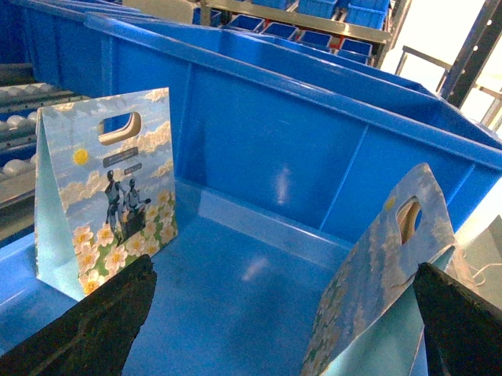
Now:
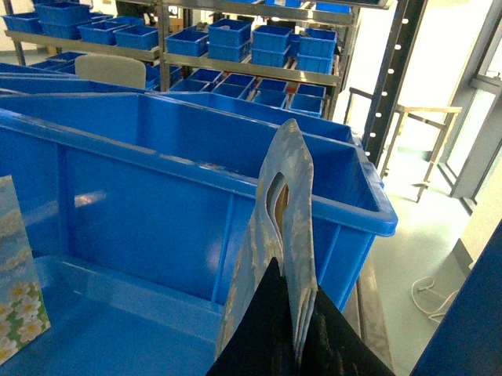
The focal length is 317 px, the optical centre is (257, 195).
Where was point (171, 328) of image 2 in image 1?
[280, 249]
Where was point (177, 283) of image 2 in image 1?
[288, 209]
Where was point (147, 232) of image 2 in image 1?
[269, 157]
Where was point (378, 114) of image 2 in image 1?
[459, 70]
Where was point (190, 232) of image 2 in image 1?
[315, 160]
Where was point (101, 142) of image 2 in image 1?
[241, 65]
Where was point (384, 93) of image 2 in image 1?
[471, 47]
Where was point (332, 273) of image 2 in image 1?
[450, 209]
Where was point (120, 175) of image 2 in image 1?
[253, 100]
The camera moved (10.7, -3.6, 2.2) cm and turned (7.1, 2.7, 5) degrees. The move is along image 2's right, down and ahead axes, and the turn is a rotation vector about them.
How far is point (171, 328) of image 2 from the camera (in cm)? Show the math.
Same point in image 1: (280, 249)
Lens distortion: small
Without the rotation = (280, 249) rotated by (-7.1, -2.7, -5) degrees = (272, 289)
Shift in x = 272 − 171 = 101 px
Pixels from centre = 272 − 257 = 15 px
Depth = (focal length × move right − pixels from centre × move ahead) / shift = (317 × 10.7 − 15 × 2.2) / 101 = (3391.9 − 33) / 101 = 3358.9 / 101 = 33.3 cm
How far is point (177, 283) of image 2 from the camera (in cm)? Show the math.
Same point in image 1: (288, 209)
Lens distortion: small
Without the rotation = (288, 209) rotated by (-7.1, -2.7, -5) degrees = (276, 246)
Shift in x = 276 − 177 = 99 px
Pixels from centre = 276 − 257 = 19 px
Depth = (focal length × move right − pixels from centre × move ahead) / shift = (317 × 10.7 − 19 × 2.2) / 99 = (3391.9 − 41.8) / 99 = 3350.1 / 99 = 33.8 cm
